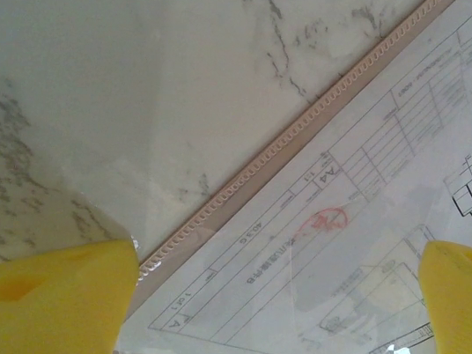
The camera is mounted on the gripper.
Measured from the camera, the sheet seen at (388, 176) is 12.9 centimeters away.
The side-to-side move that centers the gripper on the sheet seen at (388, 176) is 4.2 centimeters to the right.
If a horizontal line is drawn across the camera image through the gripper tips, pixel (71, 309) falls below it.
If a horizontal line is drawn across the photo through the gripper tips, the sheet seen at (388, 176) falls above it.
